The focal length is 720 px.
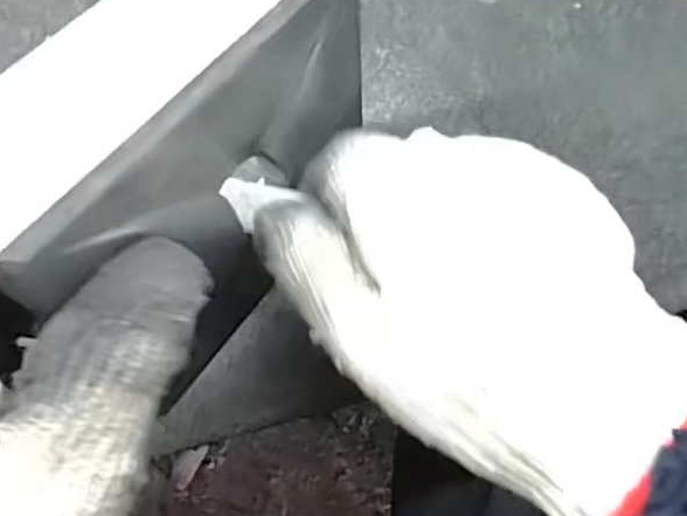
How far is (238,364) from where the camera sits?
340 mm

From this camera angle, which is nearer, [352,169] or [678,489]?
[678,489]

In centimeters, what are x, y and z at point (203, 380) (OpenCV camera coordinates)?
(-5.7, 5.3, 34.0)

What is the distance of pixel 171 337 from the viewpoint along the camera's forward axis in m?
0.196

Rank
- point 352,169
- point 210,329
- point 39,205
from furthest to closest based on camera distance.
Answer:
point 210,329 → point 352,169 → point 39,205

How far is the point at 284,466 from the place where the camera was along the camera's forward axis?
110.4 cm

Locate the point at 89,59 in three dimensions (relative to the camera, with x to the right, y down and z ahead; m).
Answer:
(-0.060, -0.049, 0.191)

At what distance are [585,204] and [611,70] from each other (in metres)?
0.096

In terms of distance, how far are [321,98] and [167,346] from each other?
3.65 inches

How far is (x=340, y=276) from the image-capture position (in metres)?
0.214

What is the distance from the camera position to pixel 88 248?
0.186 meters

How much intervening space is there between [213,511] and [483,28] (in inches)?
38.67

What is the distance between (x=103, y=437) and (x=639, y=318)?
0.152 meters

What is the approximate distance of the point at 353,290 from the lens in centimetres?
21.2

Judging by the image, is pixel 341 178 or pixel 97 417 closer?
pixel 97 417

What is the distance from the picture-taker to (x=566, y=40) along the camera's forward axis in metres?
0.298

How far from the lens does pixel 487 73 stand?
311mm

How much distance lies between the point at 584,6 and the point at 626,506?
21.3cm

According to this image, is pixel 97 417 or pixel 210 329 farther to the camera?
pixel 210 329

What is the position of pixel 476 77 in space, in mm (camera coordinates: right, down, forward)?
(60, -81, 312)

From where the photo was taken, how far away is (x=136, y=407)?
0.642ft

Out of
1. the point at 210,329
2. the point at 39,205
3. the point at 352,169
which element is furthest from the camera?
the point at 210,329

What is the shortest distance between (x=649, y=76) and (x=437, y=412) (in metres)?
0.181
